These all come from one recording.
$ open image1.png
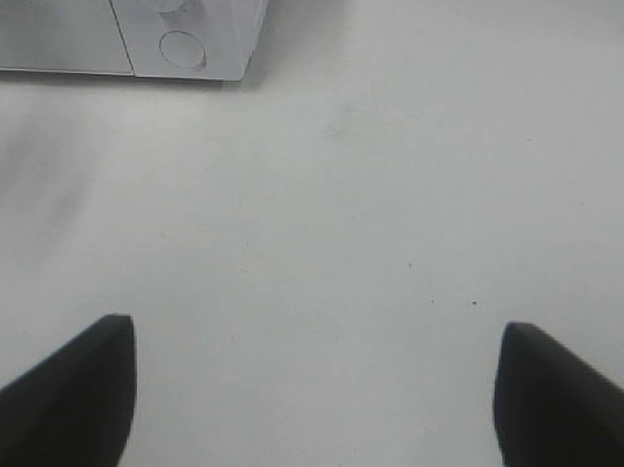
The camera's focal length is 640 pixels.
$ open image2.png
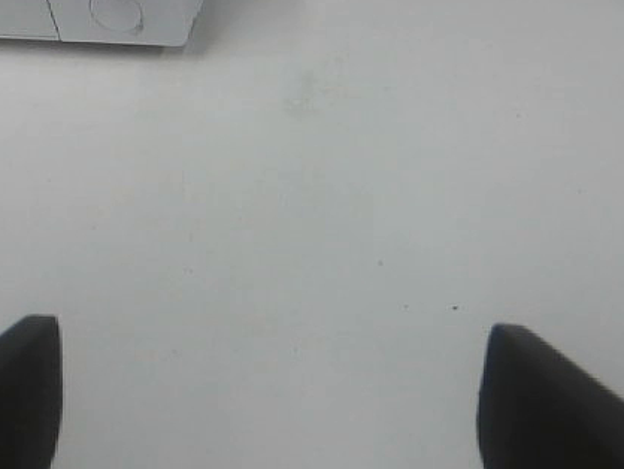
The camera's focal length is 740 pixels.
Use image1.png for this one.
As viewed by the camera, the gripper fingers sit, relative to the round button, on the right.
